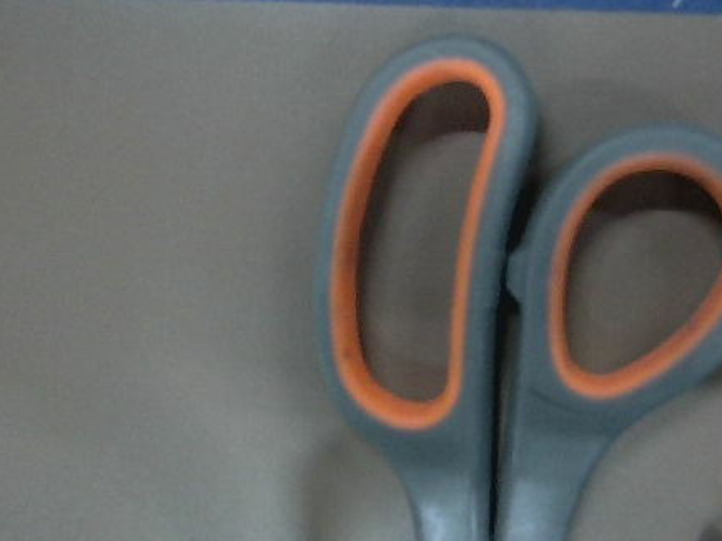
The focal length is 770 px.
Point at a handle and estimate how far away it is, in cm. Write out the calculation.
Pixel: (436, 441)
Endpoints: (317, 308), (495, 329)
Size in the image = √((495 - 317)² + (329 - 308)²) = 179 px
True size ≈ 3.4 cm
Depth = focal length × true size / size in the image = 770 × 3.4 / 179 = 14.6 cm
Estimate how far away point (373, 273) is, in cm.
14.8
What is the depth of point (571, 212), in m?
0.13
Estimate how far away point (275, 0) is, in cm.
14.4
